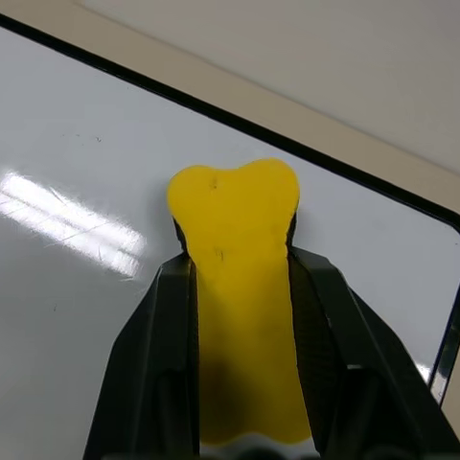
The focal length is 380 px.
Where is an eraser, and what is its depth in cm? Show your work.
Position in the image: (237, 288)
Opposite edges: (230, 169), (254, 432)
Size in pixels = √((254 - 230)² + (432 - 169)²) = 264 px
Physical size ≈ 6.8 cm
Depth = focal length × physical size / size in pixels = 380 × 6.8 / 264 = 9.8 cm
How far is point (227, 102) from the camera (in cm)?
13.3
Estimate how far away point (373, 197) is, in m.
0.120
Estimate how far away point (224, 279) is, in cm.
9.5
